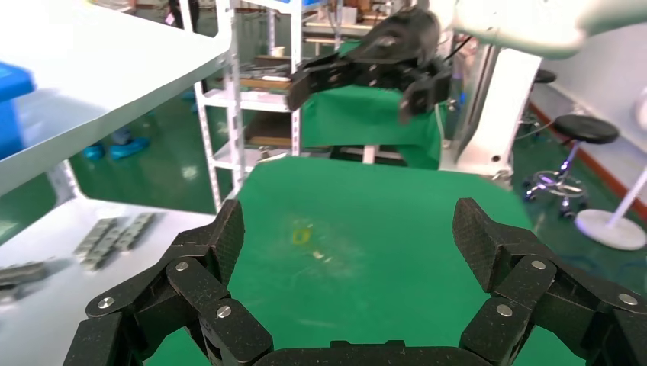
What's the z-distance of the spot at pixel (411, 137) from the camera?
Answer:
Looks like 140.5 centimetres.
What is the distance between the spot at pixel (313, 223) and the spot at pixel (427, 258), measured point to point?
Answer:
They're about 21.1 centimetres apart.
What depth does the camera see the spot at pixel (264, 200) at?
Answer:
Looks like 67.2 centimetres.
I'd like the distance from the camera to the spot at pixel (212, 167).
Answer:
It's roughly 169.9 centimetres from the lens.
Check which of the spot at pixel (451, 341) and the spot at pixel (427, 258) is farther from the camera.
Answer:
The spot at pixel (427, 258) is farther.
How far is the spot at pixel (487, 135) from me, looking through this camera?
Answer:
179.5 centimetres.
